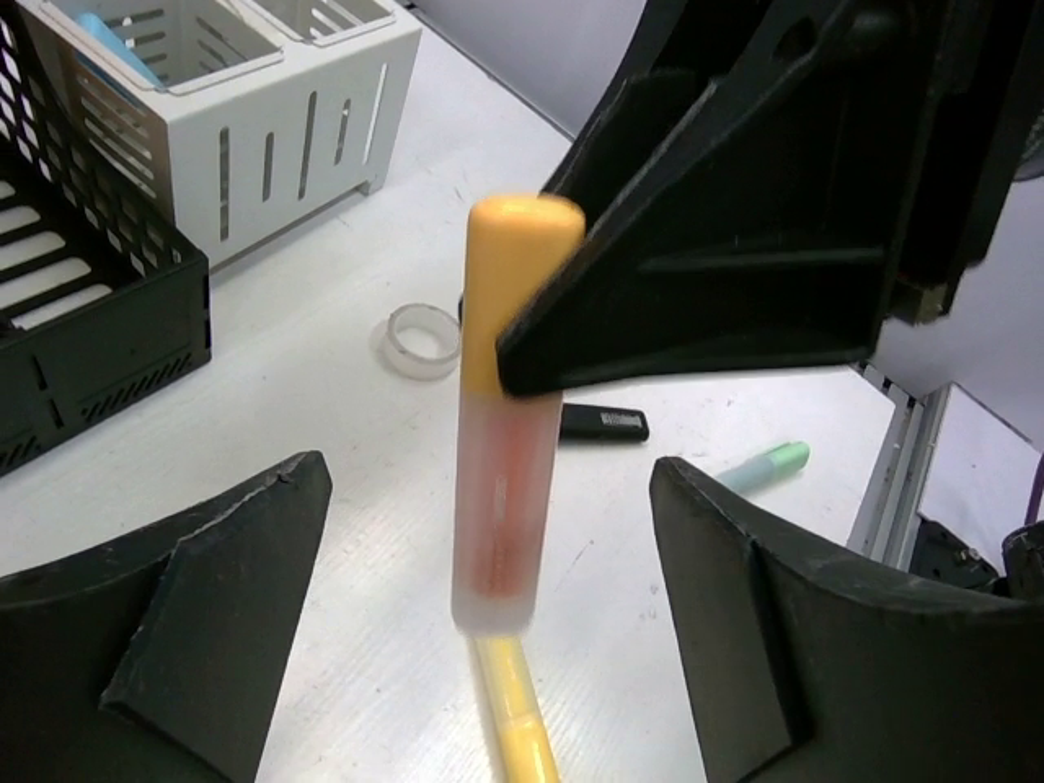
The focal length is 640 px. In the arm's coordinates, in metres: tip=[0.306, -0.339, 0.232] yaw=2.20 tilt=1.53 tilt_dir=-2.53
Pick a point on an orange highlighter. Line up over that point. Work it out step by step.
Orange highlighter: at (524, 237)
Spot straight below the gripper: (486, 469)
Error right in the image: about -0.009 m (measured parallel to the ground, though from here the point appears right of the landing spot)
Error up in the image: about 0.023 m
Image right, in the arm's axes = (cos(yaw), sin(yaw)) = (cos(2.20), sin(2.20)) = (-0.589, 0.808)
Image up, in the arm's axes = (-sin(yaw), cos(yaw)) = (-0.808, -0.589)
Move = error right * image right + error up * image up = -0.009 * (-0.589, 0.808) + 0.023 * (-0.808, -0.589) = (-0.013, -0.021) m
New position = tip + move = (0.306, -0.339) + (-0.013, -0.021) = (0.293, -0.360) m
Distance to move = sqrt((-0.013)^2 + (-0.021)^2) = 0.025 m
Lined up already (within 0.02 m)? 0.025 >= 0.02, so no
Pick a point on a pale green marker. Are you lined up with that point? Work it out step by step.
Pale green marker: at (774, 465)
Spot straight below the gripper: (486, 469)
Error right in the image: about 0.282 m
Error up in the image: about 0.165 m
Image right, in the arm's axes = (cos(yaw), sin(yaw)) = (cos(2.20), sin(2.20)) = (-0.589, 0.808)
Image up, in the arm's axes = (-sin(yaw), cos(yaw)) = (-0.808, -0.589)
Move = error right * image right + error up * image up = 0.282 * (-0.589, 0.808) + 0.165 * (-0.808, -0.589) = (-0.299, 0.131) m
New position = tip + move = (0.306, -0.339) + (-0.299, 0.131) = (0.007, -0.208) m
Distance to move = sqrt((-0.299)^2 + 0.131^2) = 0.326 m
Lined up (within 0.02 m)? 0.326 >= 0.02, so no
